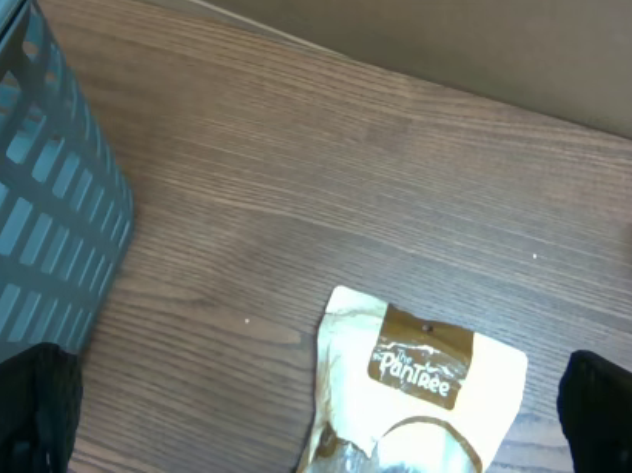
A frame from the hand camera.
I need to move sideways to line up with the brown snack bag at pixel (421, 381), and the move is 3.0 in to the right.
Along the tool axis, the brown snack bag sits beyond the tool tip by 7.5 in.
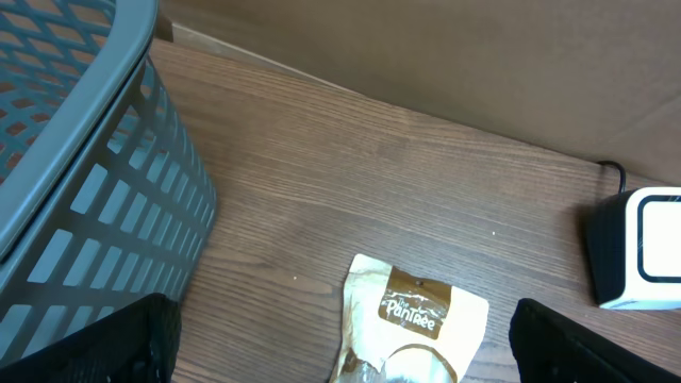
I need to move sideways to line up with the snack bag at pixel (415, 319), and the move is 3.0 in to the right.
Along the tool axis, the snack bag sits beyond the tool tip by 7.6 in.
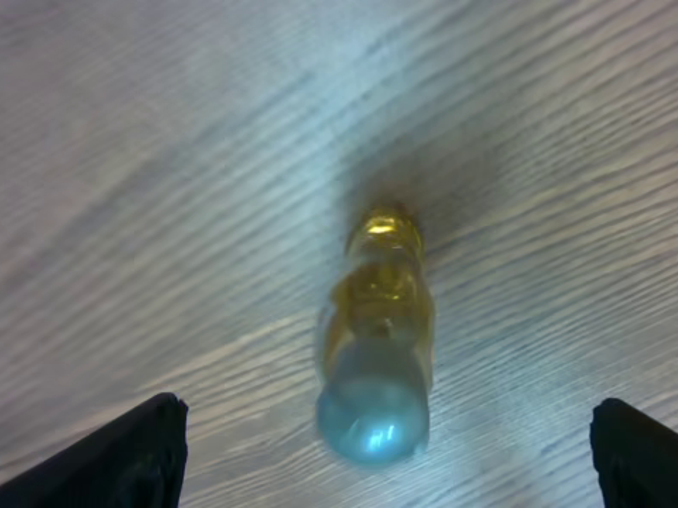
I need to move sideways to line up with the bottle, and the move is 0.3 in to the left.
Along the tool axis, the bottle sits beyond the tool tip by 1.5 in.
